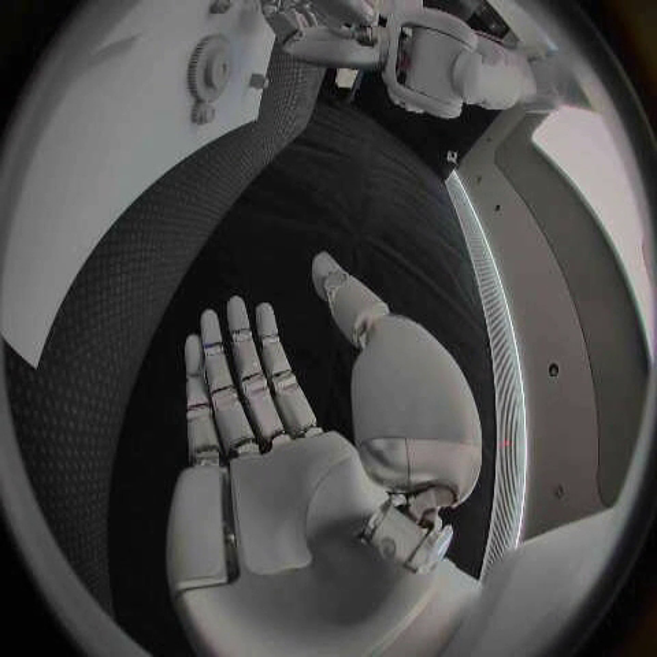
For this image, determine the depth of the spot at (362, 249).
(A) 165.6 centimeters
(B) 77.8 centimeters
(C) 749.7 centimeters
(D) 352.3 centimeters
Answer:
B
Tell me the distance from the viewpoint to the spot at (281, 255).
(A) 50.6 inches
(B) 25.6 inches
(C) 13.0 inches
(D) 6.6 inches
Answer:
B
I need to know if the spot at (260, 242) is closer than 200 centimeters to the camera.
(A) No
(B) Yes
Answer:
B
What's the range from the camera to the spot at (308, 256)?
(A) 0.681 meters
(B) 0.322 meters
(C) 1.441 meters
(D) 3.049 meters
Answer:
A
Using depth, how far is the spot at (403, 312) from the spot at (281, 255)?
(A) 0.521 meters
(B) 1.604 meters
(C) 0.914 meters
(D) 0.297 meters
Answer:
A
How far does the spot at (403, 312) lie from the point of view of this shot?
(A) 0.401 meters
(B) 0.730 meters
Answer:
B
